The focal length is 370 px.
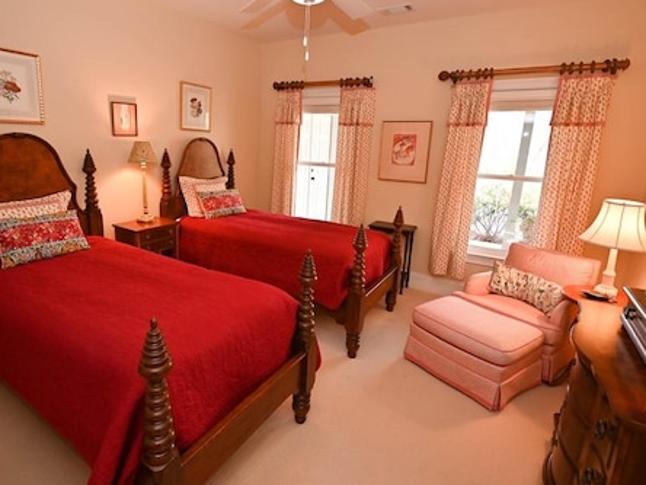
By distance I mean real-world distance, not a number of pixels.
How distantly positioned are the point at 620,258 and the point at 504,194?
1014 mm

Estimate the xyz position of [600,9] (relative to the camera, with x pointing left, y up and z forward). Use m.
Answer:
(-2.16, 1.86, 3.12)

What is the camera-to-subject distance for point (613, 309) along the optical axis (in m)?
2.09

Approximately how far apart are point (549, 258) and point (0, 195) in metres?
3.94

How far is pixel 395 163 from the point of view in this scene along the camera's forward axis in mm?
4091

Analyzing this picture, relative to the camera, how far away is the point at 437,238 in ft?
13.0

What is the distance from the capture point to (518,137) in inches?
145

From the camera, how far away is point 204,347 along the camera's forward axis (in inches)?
57.2

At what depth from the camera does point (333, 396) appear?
7.75 ft

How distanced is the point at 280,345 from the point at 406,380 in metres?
1.10

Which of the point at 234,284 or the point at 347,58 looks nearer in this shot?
the point at 234,284

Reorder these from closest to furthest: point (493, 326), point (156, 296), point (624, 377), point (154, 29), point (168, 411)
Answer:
point (168, 411), point (624, 377), point (156, 296), point (493, 326), point (154, 29)

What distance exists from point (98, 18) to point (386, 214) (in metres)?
3.34

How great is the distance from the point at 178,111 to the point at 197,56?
63 cm

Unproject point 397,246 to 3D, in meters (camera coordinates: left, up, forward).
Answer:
(-0.64, -0.03, 3.42)

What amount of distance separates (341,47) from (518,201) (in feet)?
8.06

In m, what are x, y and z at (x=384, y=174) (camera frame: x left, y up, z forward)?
(-0.65, 0.78, 4.16)

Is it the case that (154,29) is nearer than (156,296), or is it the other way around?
(156,296)

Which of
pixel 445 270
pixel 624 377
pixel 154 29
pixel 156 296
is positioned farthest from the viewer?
pixel 445 270

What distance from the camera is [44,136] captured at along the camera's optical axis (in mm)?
2505

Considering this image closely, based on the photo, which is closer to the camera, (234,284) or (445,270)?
(234,284)

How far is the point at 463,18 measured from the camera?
139 inches

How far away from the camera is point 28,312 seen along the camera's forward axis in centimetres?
158
